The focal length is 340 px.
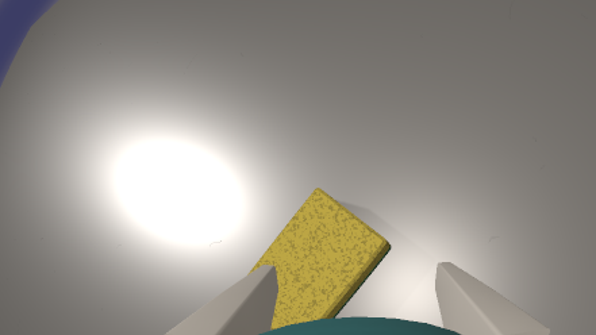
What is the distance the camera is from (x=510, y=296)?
165 mm

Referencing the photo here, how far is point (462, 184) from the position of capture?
0.202 meters

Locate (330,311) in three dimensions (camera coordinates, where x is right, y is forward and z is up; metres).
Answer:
(0.017, 0.183, -0.083)

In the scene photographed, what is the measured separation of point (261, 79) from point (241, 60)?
4.1 cm

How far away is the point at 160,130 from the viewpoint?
0.337 metres

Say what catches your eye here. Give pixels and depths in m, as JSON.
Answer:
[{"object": "sponge", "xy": [320, 260], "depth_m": 0.195}]

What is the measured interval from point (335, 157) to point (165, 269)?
0.572 feet

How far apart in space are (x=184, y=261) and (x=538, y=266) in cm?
26.5

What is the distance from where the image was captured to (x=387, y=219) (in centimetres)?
21.4

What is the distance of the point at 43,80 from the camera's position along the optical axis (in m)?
0.593

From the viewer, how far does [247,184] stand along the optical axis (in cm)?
26.7

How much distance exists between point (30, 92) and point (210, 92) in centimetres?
63.0

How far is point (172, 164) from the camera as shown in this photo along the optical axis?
1.019 feet

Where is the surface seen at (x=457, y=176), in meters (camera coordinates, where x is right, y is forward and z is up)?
(0.105, 0.205, -0.005)

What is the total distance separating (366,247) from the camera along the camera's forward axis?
0.187 m
